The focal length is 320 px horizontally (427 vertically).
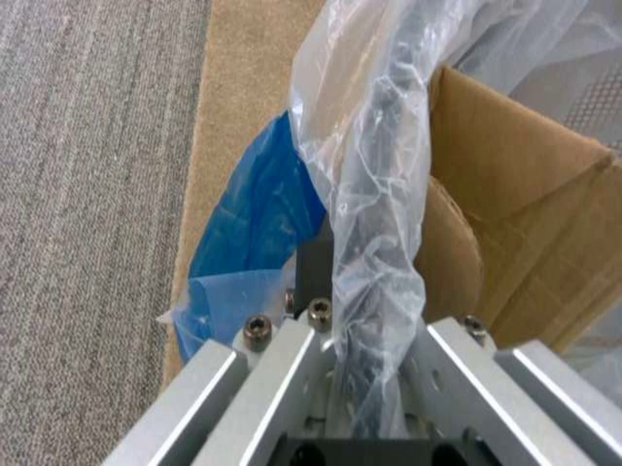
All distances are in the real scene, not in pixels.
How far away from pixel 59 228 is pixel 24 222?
40mm

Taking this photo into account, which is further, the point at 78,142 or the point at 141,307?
the point at 78,142

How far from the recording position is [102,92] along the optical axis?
17.82 inches

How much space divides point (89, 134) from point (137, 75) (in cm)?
9.6

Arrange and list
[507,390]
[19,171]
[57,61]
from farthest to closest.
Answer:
1. [57,61]
2. [19,171]
3. [507,390]

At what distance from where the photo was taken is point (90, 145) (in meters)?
0.427

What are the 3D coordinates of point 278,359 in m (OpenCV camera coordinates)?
(-0.008, 0.023, 0.078)

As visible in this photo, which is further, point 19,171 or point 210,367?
point 19,171

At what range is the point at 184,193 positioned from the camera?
1.411ft

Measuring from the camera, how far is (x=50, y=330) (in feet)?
1.171

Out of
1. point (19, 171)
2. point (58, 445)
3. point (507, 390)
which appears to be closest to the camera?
point (507, 390)

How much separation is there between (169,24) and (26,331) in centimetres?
38.2

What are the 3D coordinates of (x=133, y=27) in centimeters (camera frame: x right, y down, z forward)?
(-27.9, -24.8, 49.5)

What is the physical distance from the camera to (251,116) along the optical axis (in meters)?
0.474

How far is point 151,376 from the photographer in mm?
359

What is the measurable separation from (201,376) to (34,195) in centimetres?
46.0

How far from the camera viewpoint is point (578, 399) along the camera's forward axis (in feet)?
0.216

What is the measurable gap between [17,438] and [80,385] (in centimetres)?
6.2

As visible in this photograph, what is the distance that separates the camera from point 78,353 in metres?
0.353

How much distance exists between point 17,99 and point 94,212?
0.565 feet

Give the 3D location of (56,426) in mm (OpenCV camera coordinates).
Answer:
(-269, 152, 332)

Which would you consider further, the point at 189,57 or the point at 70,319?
the point at 189,57

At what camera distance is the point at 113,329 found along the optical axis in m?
0.366
